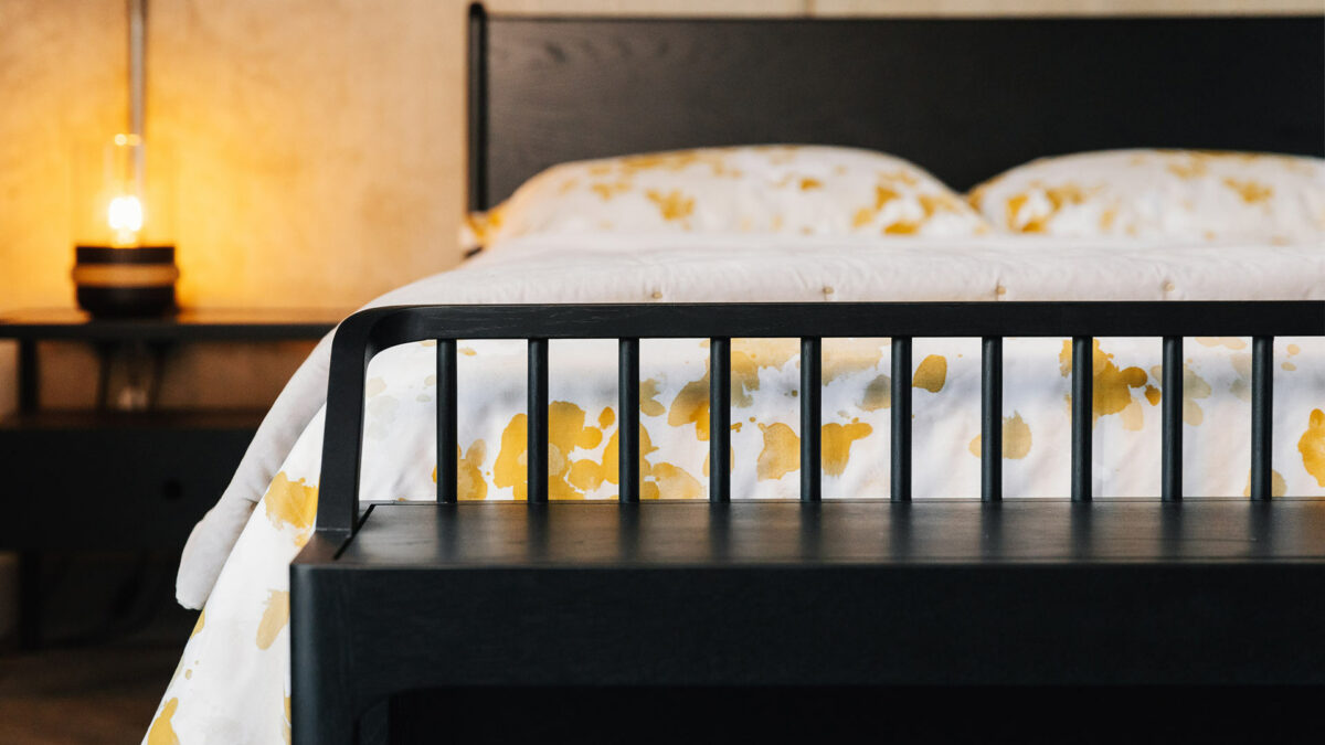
1. Of the table leg at pixel (29, 599) and point (866, 400), which one is farther from the camera?
the table leg at pixel (29, 599)
2. Is the black spindle at pixel (537, 421) farther from the camera than the pillow at pixel (731, 198)? (yes/no)
no
3. Looking at this photo, would you say point (366, 588) is nearer to the camera than the black lamp base at pixel (126, 281)? (yes/no)
yes
4. What's the 3D distance the black lamp base at pixel (126, 281) to the pillow at pixel (731, 198)? (in m)
around 0.90 meters
5. From the camera, how far is point (771, 50)? (in m)
around 2.92 meters
